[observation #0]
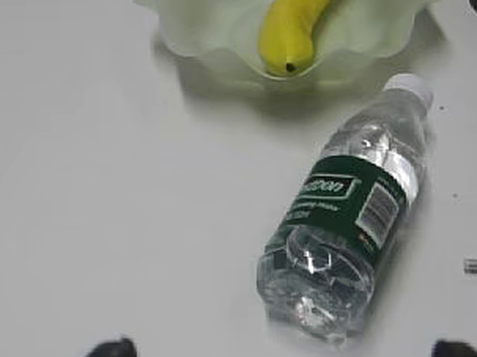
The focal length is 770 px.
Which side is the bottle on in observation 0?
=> Right
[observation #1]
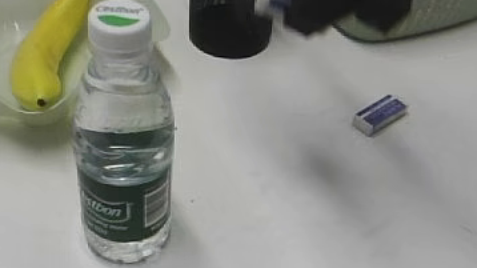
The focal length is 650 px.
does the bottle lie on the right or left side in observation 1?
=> Left
